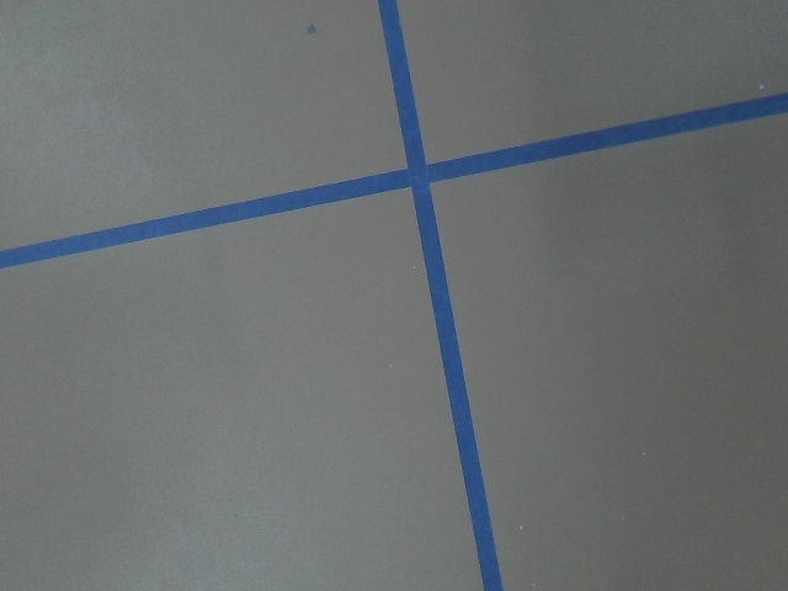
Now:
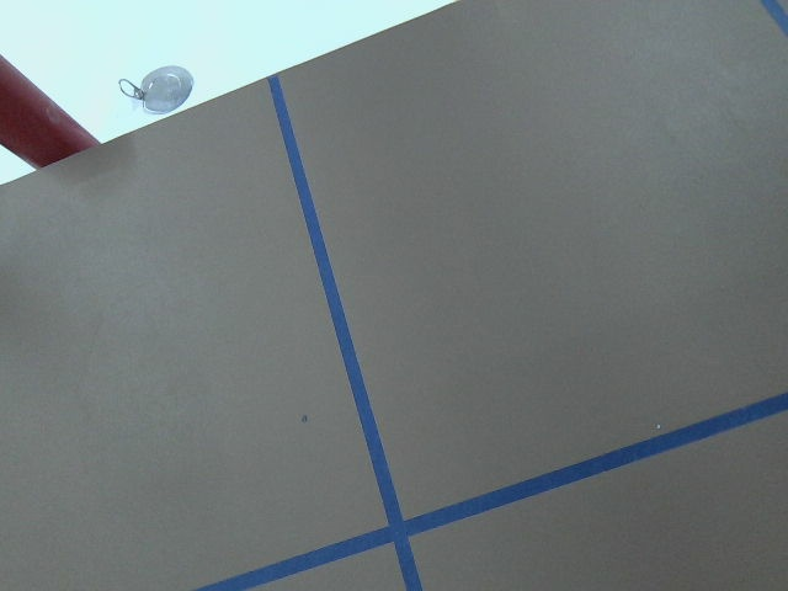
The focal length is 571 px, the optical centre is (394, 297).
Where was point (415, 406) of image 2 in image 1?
[460, 27]
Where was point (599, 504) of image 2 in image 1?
[667, 168]
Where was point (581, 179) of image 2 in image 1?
out of view
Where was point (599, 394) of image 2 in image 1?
[700, 37]
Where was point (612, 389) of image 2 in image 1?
[718, 33]
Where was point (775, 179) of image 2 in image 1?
out of view
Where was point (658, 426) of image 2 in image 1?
[762, 85]
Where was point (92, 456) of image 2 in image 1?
[27, 48]
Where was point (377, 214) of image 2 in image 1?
out of view
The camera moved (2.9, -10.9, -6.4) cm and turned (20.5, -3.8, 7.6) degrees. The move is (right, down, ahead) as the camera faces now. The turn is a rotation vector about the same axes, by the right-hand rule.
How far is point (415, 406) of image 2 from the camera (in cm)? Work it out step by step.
In image 1: (460, 27)
Lens distortion: small
With the camera's turn undone = (460, 27) rotated by (-20.5, 3.8, -7.6) degrees = (470, 239)
Parallax in y = 239 - 406 = -167 px
Pixels from centre = 239 - 297 = -58 px
Depth = (focal length * move down - pixels from centre * move ahead) / parallax = (571 * (-10.9) - (-58) * (-6.4)) / (-167) = (-6223.9 - 371.2) / (-167) = -6595.1 / (-167) = 39.5 cm
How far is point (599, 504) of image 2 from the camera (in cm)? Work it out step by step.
In image 1: (667, 168)
Lens distortion: small
With the camera's turn undone = (667, 168) rotated by (-20.5, 3.8, -7.6) degrees = (701, 336)
Parallax in y = 336 - 504 = -168 px
Pixels from centre = 336 - 297 = 39 px
Depth = (focal length * move down - pixels from centre * move ahead) / parallax = (571 * (-10.9) - 39 * (-6.4)) / (-168) = (-6223.9 - (-249.6)) / (-168) = -5974.3 / (-168) = 35.6 cm
